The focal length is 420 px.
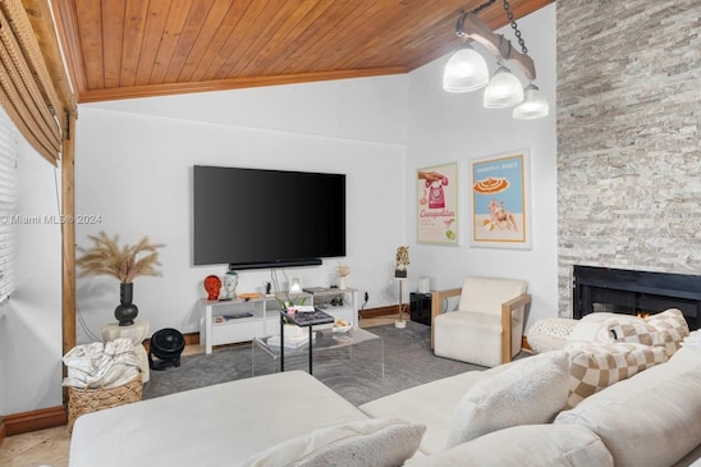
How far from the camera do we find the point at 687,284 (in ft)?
9.77

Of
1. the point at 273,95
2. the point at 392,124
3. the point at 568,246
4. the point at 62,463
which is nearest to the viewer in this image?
the point at 62,463

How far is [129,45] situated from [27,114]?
1.34 metres

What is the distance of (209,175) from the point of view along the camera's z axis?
432 cm

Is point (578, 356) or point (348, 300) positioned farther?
point (348, 300)

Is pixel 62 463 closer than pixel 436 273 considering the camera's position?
Yes

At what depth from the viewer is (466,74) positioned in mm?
2003

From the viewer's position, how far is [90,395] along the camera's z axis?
8.15 feet

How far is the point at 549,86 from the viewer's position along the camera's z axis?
3.86 meters

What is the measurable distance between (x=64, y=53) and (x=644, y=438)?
3.31m

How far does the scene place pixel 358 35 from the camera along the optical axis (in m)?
3.87

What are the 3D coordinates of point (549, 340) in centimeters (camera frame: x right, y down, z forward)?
(138, 74, 296)

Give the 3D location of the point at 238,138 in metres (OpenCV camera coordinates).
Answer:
(-1.22, -1.04, 4.56)

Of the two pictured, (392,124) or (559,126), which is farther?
(392,124)

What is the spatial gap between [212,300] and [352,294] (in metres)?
1.57

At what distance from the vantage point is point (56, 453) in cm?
238

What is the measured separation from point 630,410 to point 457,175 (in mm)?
3940

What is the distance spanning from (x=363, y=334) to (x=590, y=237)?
6.78 feet

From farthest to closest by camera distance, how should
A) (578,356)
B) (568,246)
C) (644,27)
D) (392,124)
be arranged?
1. (392,124)
2. (568,246)
3. (644,27)
4. (578,356)

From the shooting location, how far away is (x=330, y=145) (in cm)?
516

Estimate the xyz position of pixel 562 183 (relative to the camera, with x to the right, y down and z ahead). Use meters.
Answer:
(1.89, -0.45, 3.78)

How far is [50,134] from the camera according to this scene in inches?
94.3

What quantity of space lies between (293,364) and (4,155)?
2.58 metres
